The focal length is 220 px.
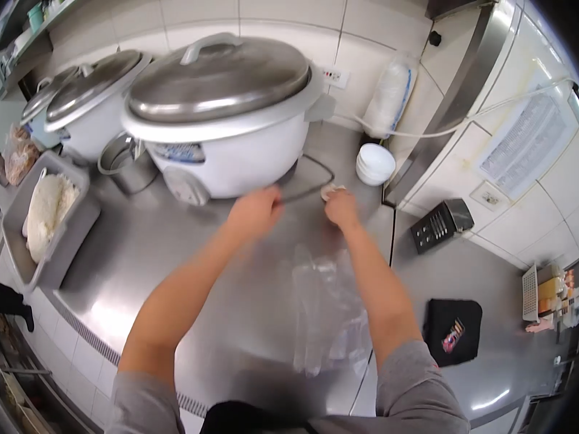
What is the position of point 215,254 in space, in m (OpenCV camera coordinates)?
(-0.102, 0.052, 0.296)

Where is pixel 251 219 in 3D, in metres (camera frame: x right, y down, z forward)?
(-0.057, 0.004, 0.334)

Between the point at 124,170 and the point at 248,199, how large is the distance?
39.3cm

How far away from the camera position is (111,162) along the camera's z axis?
0.50m

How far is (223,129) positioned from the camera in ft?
1.01

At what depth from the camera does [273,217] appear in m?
0.37

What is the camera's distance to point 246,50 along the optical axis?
1.185ft

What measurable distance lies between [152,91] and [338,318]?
58.6 cm

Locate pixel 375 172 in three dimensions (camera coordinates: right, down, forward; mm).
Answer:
(233, -122, 564)

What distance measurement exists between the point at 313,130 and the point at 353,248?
0.53 meters

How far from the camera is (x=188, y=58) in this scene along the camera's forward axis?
30.9cm

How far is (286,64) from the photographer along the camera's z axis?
1.171ft

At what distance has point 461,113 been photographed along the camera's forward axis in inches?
11.49

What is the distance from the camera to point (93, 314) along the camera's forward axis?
34.9cm

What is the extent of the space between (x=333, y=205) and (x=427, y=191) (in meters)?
0.28

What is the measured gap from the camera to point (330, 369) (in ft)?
1.21
